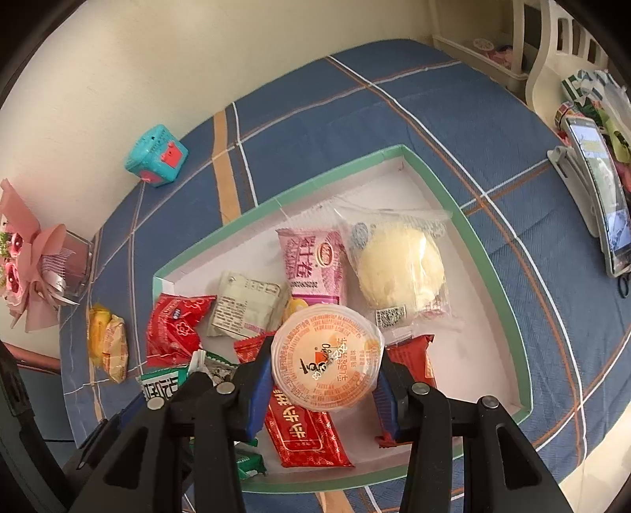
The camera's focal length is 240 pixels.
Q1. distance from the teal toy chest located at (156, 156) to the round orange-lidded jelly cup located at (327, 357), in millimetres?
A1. 382mm

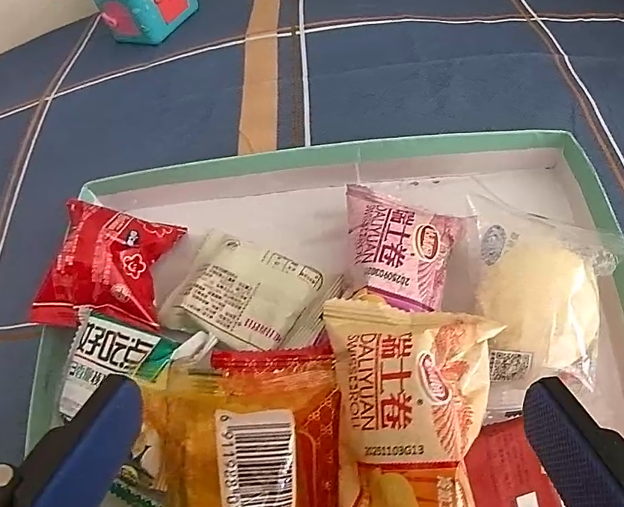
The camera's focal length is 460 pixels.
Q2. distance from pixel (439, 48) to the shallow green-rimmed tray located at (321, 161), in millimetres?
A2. 149mm

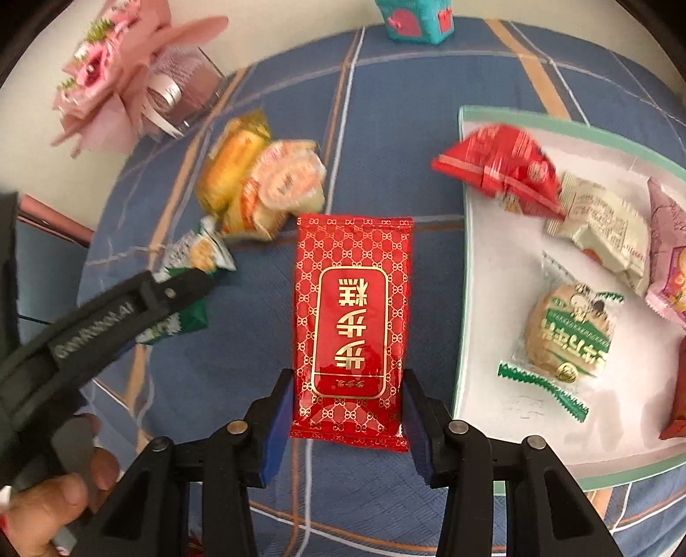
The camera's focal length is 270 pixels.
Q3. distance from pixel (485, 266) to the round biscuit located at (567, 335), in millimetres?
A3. 62mm

